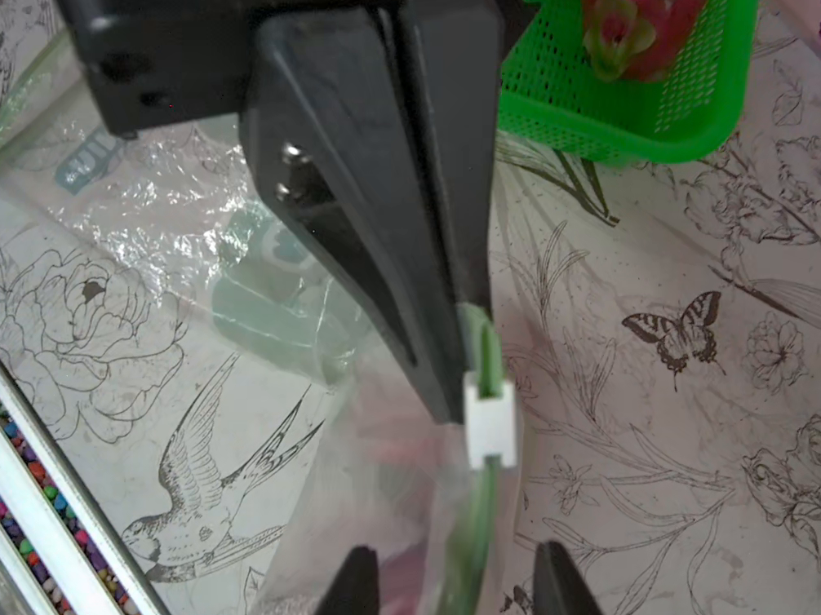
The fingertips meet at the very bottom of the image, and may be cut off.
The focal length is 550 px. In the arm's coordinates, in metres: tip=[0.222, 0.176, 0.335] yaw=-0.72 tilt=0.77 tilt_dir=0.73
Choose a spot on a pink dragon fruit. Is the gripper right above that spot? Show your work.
Pink dragon fruit: at (645, 1)
Spot straight below the gripper: (408, 481)
Offset right in the picture ≈ 0.165 m
Offset up in the picture ≈ 0.323 m
Picture right, in the arm's axes = (cos(yaw), sin(yaw)) = (cos(-0.72), sin(-0.72)) = (0.752, -0.659)
Picture up, in the arm's axes = (-sin(yaw), cos(yaw)) = (0.659, 0.752)
Move = offset right · picture right + offset up · picture up = 0.165 · (0.752, -0.659) + 0.323 · (0.659, 0.752) = (0.337, 0.134) m
Goal = tip + move = (0.222, 0.176) + (0.337, 0.134) = (0.559, 0.310) m
Distance to move = √(0.337² + 0.134²) = 0.363 m
Lined up (within 0.02 m)? 0.363 ≥ 0.02, so no
